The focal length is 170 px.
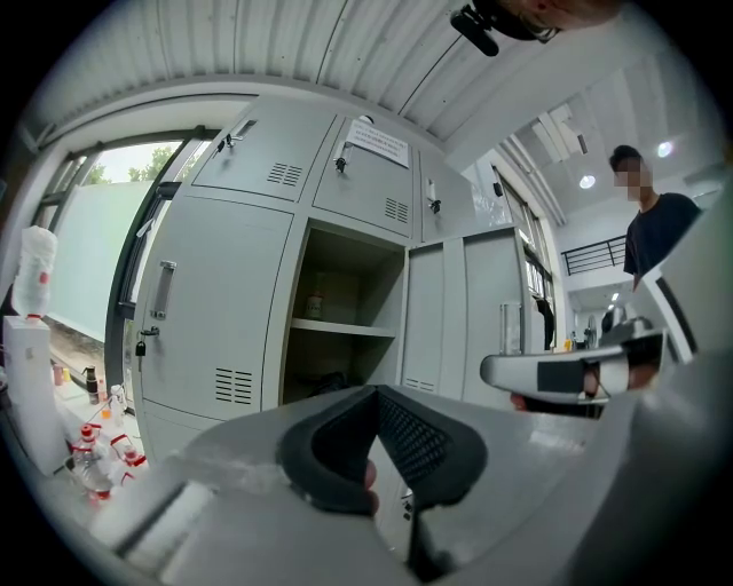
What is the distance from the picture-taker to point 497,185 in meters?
1.71

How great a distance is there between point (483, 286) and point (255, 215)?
0.46 metres

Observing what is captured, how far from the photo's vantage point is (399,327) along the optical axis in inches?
16.70

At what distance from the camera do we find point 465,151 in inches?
42.54

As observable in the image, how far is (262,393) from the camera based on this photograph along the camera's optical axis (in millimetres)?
251

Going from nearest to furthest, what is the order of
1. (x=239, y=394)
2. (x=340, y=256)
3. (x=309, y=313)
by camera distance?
(x=239, y=394) → (x=340, y=256) → (x=309, y=313)

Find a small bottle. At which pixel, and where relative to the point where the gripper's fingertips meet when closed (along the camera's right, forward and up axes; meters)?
(315, 303), offset (-0.208, 0.515, 0.019)

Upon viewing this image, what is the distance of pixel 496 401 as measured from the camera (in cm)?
22.3

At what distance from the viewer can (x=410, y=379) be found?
34.8 cm

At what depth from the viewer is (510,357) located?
0.350 feet

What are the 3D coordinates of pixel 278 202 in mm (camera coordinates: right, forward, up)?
(-188, 311, 193)

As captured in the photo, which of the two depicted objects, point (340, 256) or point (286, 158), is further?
point (340, 256)

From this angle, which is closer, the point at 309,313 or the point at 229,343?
the point at 229,343

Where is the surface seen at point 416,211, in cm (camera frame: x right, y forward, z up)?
(13.4, 45.5, 23.9)

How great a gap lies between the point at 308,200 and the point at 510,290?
17.09 inches

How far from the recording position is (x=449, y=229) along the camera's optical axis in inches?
19.71

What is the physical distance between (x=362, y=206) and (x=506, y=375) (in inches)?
16.23

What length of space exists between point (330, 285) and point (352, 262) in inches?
7.28
